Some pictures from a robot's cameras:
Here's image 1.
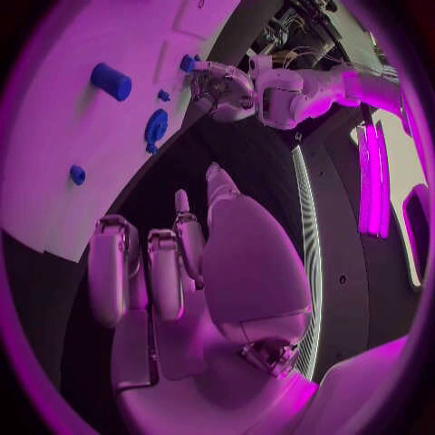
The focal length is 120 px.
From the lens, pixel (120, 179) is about 19 cm away.
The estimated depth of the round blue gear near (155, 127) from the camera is 19 cm.
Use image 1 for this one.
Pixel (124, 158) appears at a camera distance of 17 cm.
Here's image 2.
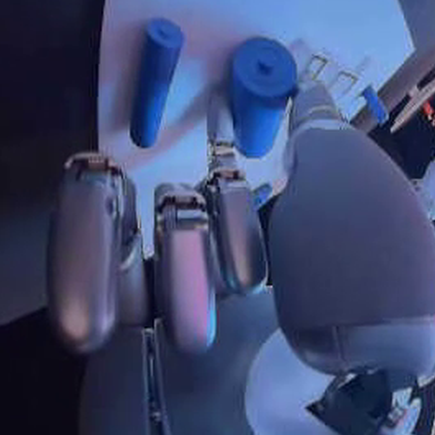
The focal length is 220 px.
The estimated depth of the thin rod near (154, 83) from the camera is 8 cm.
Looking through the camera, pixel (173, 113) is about 12 cm away.
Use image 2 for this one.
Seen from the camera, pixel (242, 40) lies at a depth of 10 cm.
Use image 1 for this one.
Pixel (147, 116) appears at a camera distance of 16 cm.
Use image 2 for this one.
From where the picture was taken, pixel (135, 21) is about 7 cm away.
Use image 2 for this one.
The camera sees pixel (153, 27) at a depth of 7 cm.
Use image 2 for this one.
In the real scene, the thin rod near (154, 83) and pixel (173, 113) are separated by 5 cm, point to point.
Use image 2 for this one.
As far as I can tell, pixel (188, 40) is 9 cm from the camera.
